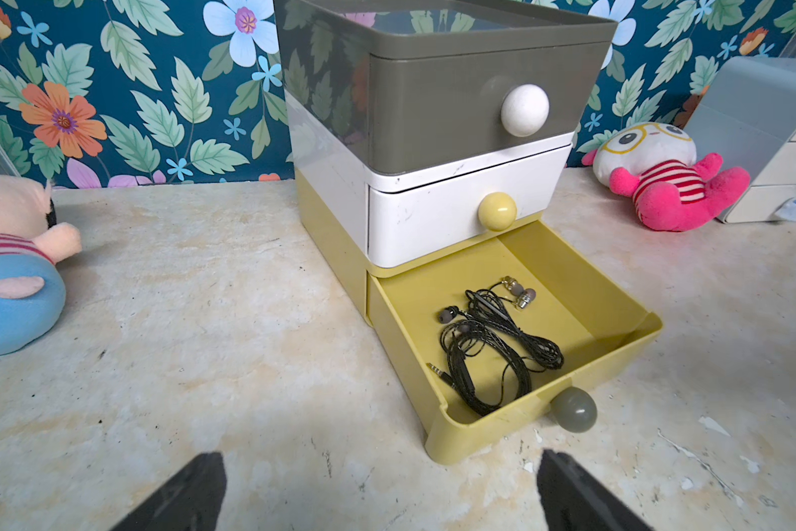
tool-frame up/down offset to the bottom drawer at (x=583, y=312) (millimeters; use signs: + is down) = +84
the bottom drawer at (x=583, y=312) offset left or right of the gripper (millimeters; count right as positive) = +185
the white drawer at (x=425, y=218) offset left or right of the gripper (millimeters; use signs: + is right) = +28
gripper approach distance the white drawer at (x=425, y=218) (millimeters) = 178
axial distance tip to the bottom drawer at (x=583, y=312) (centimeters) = 20.9
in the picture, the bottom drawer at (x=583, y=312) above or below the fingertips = above
